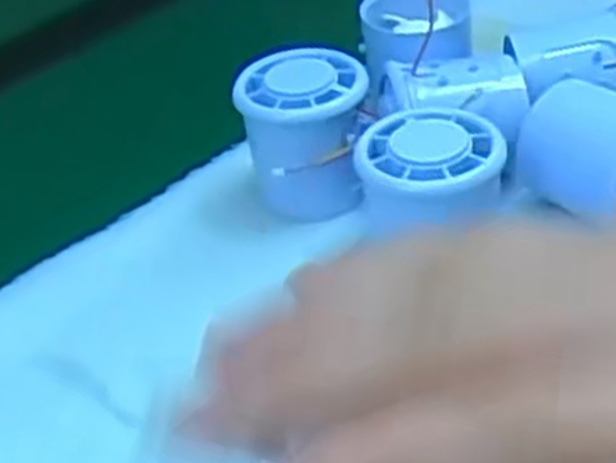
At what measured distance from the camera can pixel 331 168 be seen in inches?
17.43

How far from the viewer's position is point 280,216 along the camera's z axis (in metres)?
0.456

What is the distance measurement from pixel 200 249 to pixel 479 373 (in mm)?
299

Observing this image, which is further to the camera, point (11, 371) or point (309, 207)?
point (309, 207)

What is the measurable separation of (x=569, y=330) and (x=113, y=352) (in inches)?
10.86

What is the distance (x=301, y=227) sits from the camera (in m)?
0.445

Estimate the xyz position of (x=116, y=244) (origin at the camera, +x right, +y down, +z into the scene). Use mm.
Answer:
(-85, 6, 467)

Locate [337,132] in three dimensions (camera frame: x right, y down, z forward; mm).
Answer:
(12, -41, 437)

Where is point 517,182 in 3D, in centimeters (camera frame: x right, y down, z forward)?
(8.8, -2.0, 43.4)

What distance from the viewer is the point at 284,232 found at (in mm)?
444

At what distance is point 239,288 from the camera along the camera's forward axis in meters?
0.427

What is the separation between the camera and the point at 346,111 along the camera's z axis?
0.432 meters

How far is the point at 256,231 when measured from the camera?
44.8cm

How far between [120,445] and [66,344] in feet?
0.197

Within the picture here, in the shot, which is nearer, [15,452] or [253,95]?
[15,452]

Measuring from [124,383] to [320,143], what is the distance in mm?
125

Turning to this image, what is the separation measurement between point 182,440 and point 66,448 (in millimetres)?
219

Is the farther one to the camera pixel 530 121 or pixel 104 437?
pixel 530 121

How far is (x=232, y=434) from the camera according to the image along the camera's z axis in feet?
0.550

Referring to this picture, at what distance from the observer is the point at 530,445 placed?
0.497ft

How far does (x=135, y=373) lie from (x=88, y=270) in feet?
0.230
